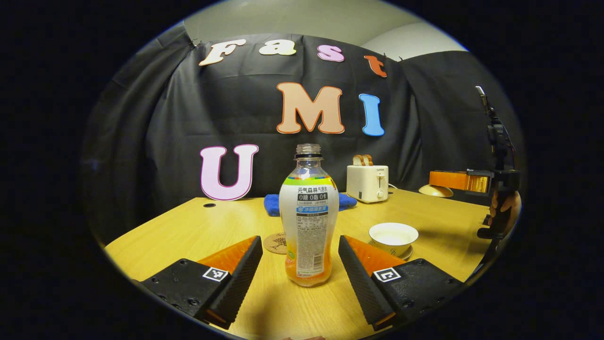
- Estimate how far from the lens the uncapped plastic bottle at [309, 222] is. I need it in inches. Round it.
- 5 inches
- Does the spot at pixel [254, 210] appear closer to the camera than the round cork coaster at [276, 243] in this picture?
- No
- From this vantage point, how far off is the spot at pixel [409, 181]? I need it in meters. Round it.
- 0.72 meters
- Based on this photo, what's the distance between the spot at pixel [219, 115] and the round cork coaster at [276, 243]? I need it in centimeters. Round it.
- 68 centimeters
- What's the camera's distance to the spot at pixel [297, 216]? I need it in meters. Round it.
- 0.13 meters
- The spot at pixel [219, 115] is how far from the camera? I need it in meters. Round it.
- 0.60 meters
